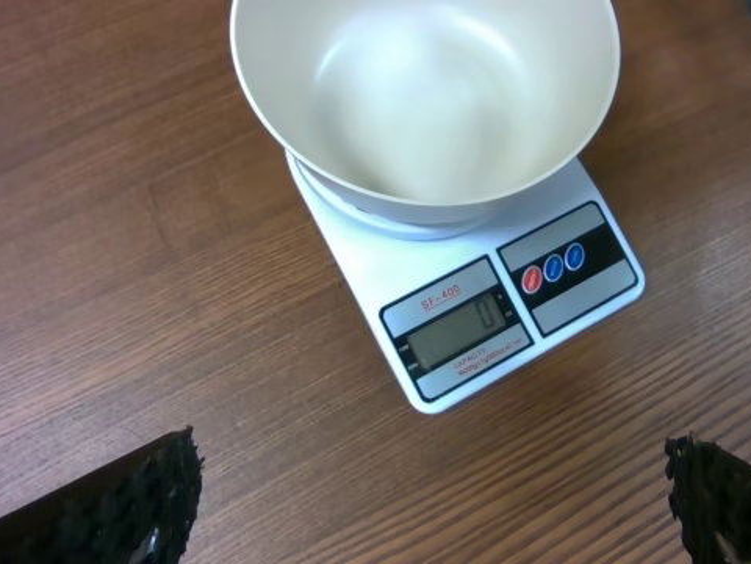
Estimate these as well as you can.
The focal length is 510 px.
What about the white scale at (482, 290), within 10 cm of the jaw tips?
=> no
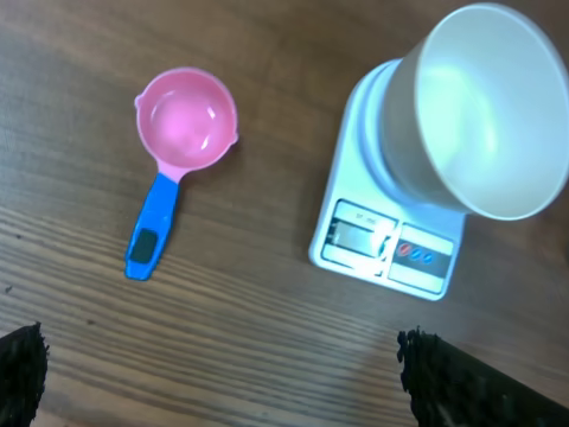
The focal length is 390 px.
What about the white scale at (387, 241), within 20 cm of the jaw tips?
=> no
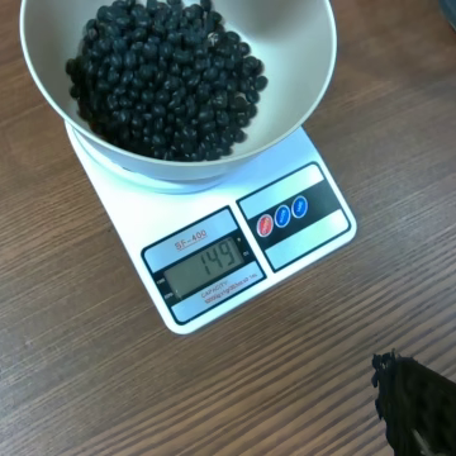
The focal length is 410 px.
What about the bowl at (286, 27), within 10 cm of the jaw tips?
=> no
